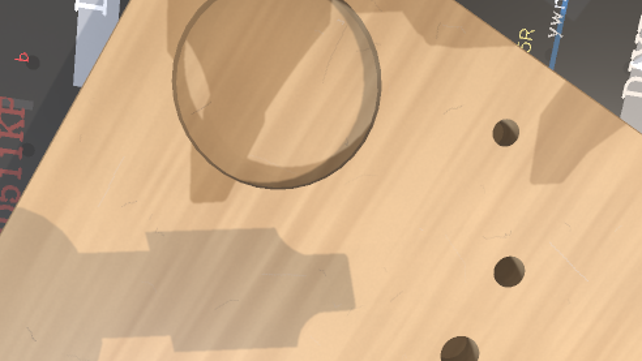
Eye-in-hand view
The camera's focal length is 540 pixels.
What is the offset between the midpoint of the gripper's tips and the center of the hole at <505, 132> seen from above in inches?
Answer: 2.9 inches.
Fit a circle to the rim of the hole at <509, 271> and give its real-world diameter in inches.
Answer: 0.3 inches.
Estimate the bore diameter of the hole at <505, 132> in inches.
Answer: 0.3 inches.
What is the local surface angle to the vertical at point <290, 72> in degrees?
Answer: 90°.
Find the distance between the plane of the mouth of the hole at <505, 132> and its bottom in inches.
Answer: 0.4 inches.
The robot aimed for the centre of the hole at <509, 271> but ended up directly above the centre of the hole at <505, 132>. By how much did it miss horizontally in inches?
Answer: 1.5 inches.
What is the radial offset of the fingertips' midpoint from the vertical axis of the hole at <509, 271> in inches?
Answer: 2.3 inches.
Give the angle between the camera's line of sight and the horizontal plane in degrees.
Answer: 84°.
